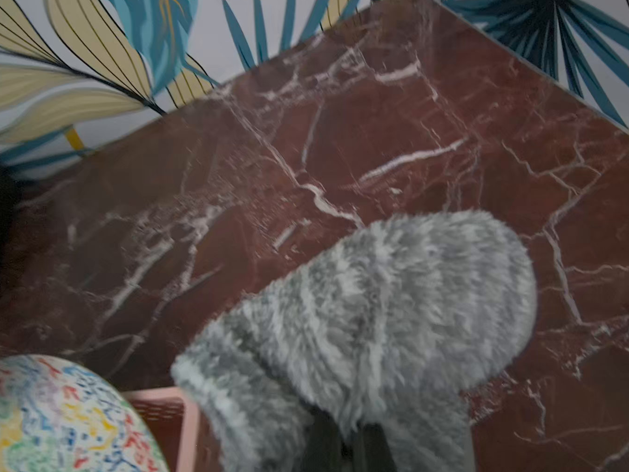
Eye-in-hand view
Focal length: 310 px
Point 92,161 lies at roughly fifty-seven centimetres from the camera.
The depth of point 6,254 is fifty-one centimetres.
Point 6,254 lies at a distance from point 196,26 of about forty-three centimetres.
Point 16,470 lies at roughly twenty-five centimetres from the camera.
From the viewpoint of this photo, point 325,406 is nine centimetres away.
